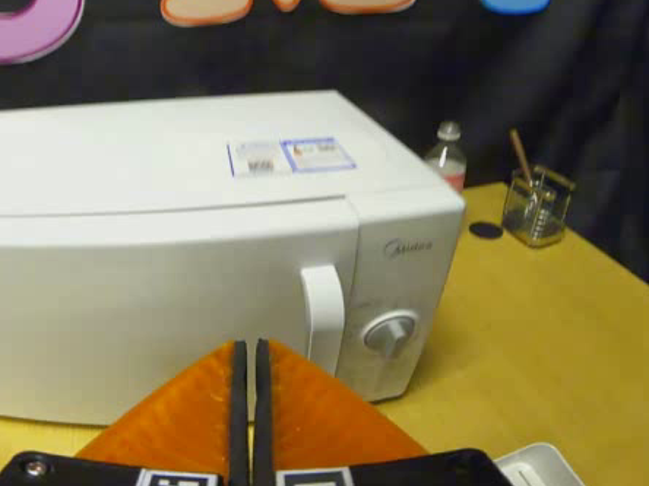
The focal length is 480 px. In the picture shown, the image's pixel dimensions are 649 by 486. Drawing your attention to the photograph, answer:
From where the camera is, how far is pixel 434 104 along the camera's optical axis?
671 mm

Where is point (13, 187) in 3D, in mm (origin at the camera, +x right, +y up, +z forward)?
(-194, 31, 246)

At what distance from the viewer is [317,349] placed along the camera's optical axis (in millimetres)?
273

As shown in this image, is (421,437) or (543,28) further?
(543,28)

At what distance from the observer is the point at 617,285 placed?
0.544 metres

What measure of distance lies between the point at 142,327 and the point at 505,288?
43.9cm

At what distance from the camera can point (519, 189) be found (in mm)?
632

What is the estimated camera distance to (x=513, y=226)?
64.8 cm

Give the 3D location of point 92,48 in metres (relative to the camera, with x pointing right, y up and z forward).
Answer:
(-0.292, 0.272, 0.488)

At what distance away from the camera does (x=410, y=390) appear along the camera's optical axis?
1.386 ft

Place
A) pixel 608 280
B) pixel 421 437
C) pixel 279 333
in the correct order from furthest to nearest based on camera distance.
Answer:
pixel 608 280, pixel 421 437, pixel 279 333

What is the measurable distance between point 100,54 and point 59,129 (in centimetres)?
23.0

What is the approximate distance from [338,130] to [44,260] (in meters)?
0.245

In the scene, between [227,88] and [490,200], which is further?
[490,200]

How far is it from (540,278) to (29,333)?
22.04 inches

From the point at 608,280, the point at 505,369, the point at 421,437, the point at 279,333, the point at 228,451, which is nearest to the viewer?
the point at 228,451

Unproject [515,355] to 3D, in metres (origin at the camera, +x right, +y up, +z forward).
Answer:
(0.203, -0.143, 0.458)

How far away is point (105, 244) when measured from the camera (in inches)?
8.74

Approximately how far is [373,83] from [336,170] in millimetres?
383

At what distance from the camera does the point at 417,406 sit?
0.406 m

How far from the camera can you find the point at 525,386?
420 mm

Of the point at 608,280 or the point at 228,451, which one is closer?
the point at 228,451

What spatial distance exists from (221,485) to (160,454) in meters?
0.020
